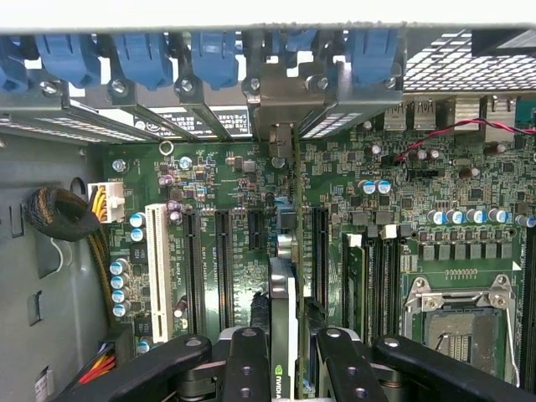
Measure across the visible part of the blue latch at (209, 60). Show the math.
Actual size ~ 1.2 cm
Edges: (192, 60), (237, 60)
Size in pixels = 237 - 192 = 45 px
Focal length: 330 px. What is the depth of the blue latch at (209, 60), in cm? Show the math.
Depth = focal length * actual size / size in pixels = 330 * 1.2 / 45 = 8.8 cm
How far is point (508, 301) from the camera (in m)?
0.220
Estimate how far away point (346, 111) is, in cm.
11.2
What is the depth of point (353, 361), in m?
0.088
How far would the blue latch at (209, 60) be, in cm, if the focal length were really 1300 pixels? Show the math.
Depth = focal length * actual size / size in pixels = 1300 * 1.2 / 45 = 34.7 cm
